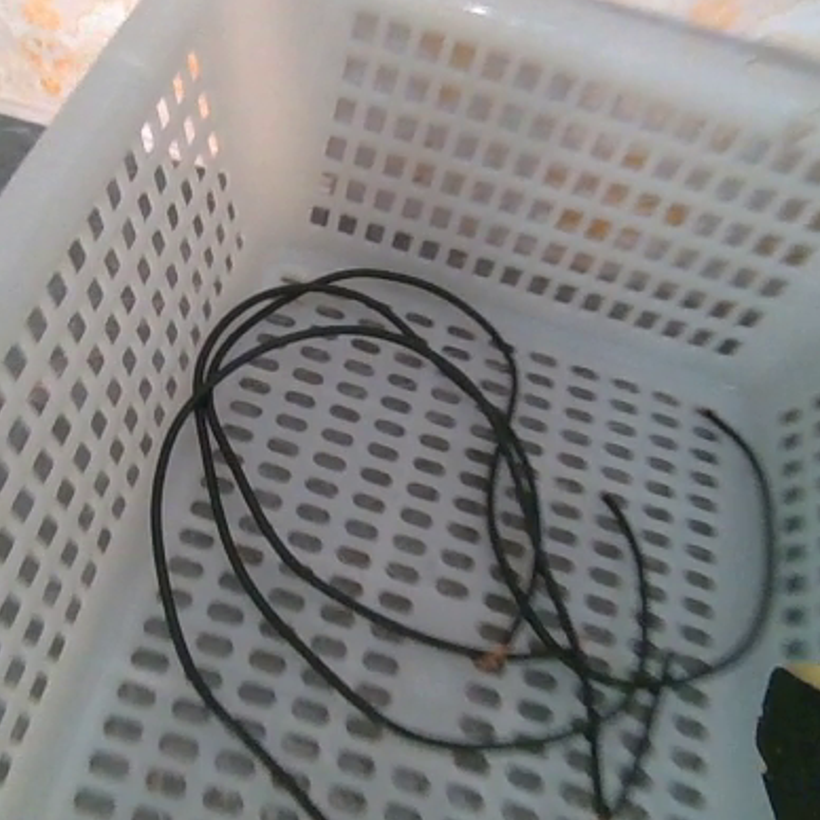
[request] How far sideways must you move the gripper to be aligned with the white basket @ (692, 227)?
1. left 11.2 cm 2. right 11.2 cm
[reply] 2
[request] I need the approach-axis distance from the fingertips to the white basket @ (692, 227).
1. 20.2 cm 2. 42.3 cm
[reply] 1
